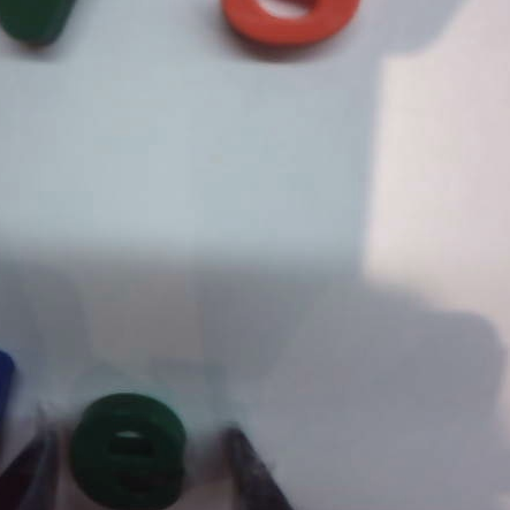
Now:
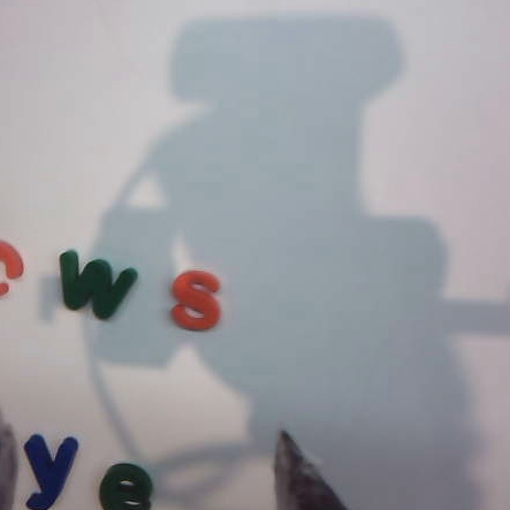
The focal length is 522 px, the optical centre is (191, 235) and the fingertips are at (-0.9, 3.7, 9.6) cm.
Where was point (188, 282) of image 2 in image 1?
out of view
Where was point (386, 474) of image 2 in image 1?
out of view
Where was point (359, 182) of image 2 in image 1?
out of view
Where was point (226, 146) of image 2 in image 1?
out of view
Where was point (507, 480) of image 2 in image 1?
out of view
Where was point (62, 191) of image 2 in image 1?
out of view
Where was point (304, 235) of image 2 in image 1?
out of view
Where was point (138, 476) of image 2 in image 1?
[156, 418]
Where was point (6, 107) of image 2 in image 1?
out of view
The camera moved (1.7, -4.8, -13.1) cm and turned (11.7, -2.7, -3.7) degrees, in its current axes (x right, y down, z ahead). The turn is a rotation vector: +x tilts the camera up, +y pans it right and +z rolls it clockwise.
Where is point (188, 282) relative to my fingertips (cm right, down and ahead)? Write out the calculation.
In image 1: out of view, so can't triangulate
Estimated depth ~ 21.1 cm
Right of the camera = (x - centre x) * depth / focal length = (188 - 191) * 21.1 / 522 = -0.1 cm
Down from the camera = (y - centre y) * depth / focal length = (282 - 235) * 21.1 / 522 = 1.9 cm
From the fingertips = (right, down, depth) - fingertips = (-0.1, 1.9, 21.1) - (-0.9, 3.7, 9.6) = (0.8, -1.8, 11.5) cm
If I closed now, would that point be between the fingertips? no
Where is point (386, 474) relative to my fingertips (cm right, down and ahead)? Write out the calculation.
In image 1: out of view, so can't triangulate
Estimated depth ~ 20.9 cm
Right of the camera = (x - centre x) * depth / focal length = (386 - 191) * 20.9 / 522 = 7.8 cm
Down from the camera = (y - centre y) * depth / focal length = (474 - 235) * 20.9 / 522 = 9.6 cm
From the fingertips = (right, down, depth) - fingertips = (7.8, 9.6, 20.9) - (-0.9, 3.7, 9.6) = (8.7, 5.9, 11.3) cm
If I closed now, would that point be between the fingertips? no
